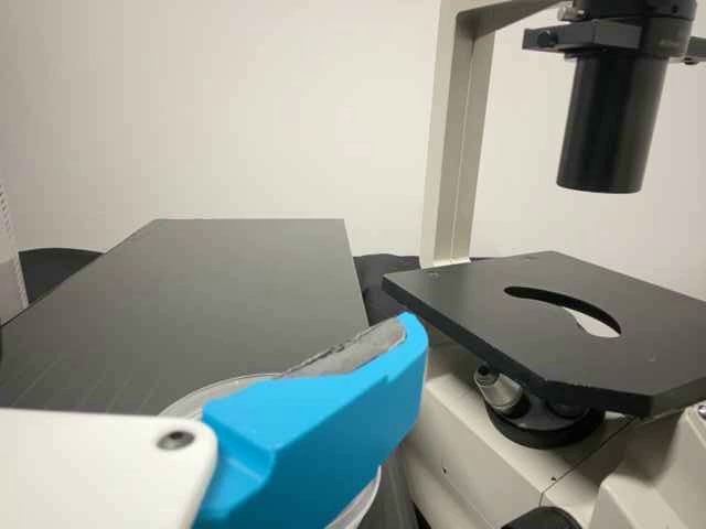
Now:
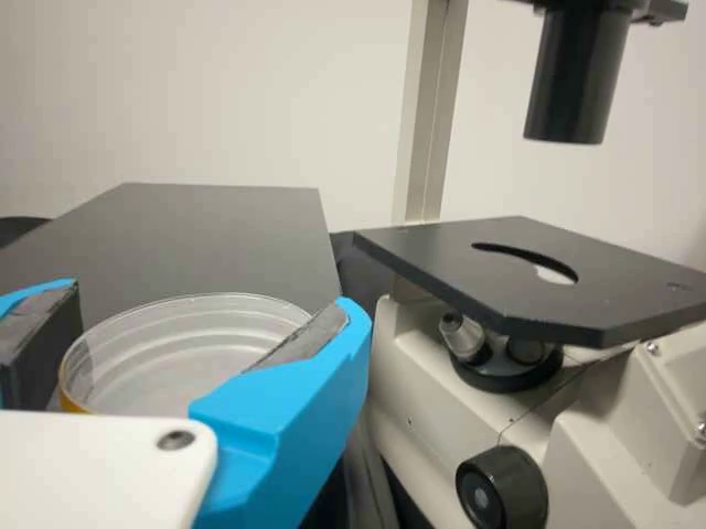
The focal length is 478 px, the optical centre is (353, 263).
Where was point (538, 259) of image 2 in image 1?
[577, 306]
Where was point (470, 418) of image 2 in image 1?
[509, 474]
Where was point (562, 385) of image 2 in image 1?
[605, 439]
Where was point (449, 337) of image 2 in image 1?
[485, 390]
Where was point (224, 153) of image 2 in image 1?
[252, 182]
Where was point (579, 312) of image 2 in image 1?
[624, 373]
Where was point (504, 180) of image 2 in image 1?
[534, 202]
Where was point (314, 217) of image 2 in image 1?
[342, 254]
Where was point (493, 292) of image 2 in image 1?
[531, 349]
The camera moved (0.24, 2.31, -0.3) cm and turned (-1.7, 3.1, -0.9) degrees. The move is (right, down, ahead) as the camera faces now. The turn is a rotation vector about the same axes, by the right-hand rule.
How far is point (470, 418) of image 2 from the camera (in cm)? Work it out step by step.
In image 1: (509, 474)
Lens distortion: small
Without the rotation = (509, 474) rotated by (1.7, -3.1, 0.9) degrees = (476, 456)
Shift in y = 456 - 418 = 38 px
Pixels from centre = 456 - 263 = 193 px
Depth = (focal length * move down - pixels from centre * move ahead) / shift = (478 * 2.31 - 193 * (-0.3)) / 38 = (1104.18 - (-57.9)) / 38 = 1162.08 / 38 = 30.6 cm
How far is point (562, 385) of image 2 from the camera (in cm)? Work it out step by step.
In image 1: (605, 439)
Lens distortion: small
Without the rotation = (605, 439) rotated by (1.7, -3.1, 0.9) degrees = (568, 422)
Shift in y = 422 - 385 = 37 px
Pixels from centre = 422 - 263 = 159 px
Depth = (focal length * move down - pixels from centre * move ahead) / shift = (478 * 2.31 - 159 * (-0.3)) / 37 = (1104.18 - (-47.7)) / 37 = 1151.88 / 37 = 31.1 cm
